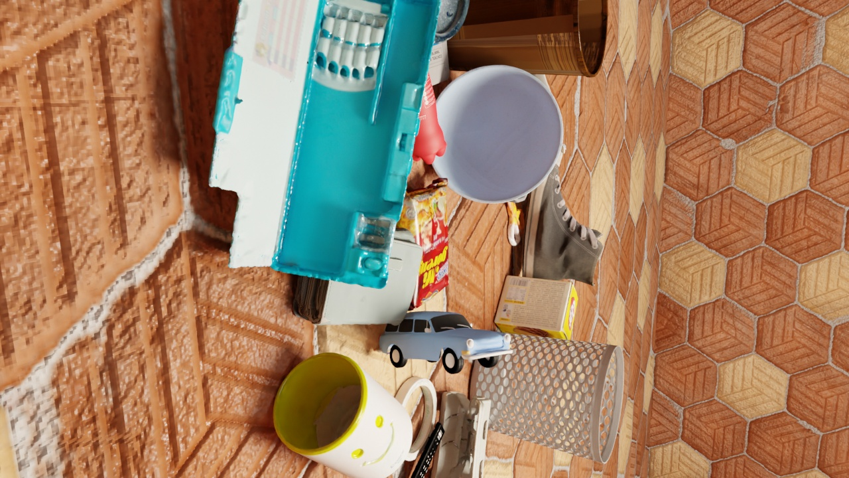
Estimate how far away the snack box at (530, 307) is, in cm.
92.8
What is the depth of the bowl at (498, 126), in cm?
70.0
